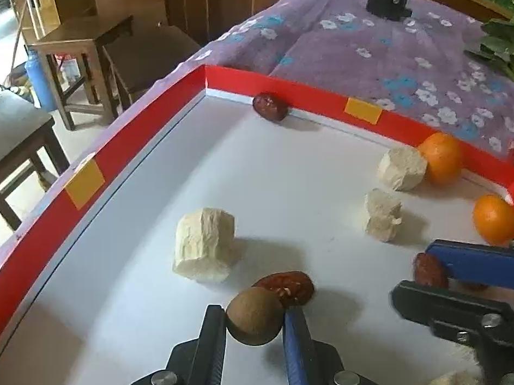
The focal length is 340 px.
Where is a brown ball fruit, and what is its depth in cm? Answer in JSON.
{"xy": [255, 313], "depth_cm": 11.3}
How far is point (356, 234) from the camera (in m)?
0.174
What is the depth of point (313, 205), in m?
0.185
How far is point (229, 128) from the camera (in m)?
0.221
